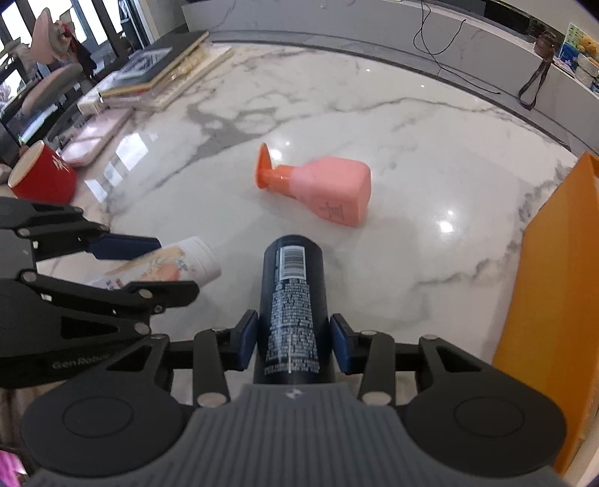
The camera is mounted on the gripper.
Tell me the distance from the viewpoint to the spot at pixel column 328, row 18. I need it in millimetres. About 1213 mm
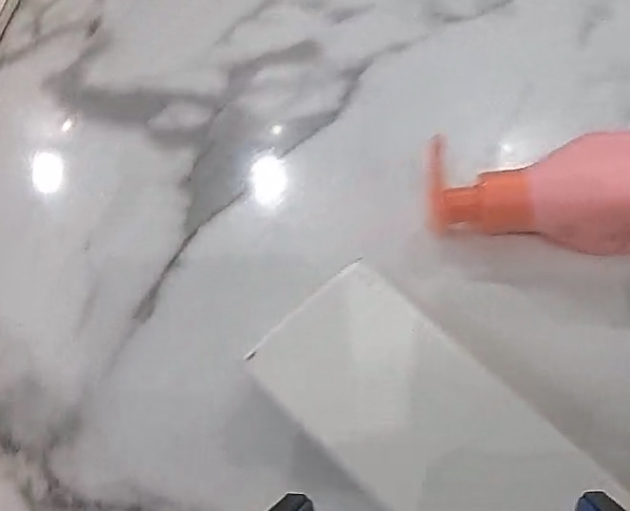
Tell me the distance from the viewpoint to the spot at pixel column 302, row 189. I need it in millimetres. About 314 mm
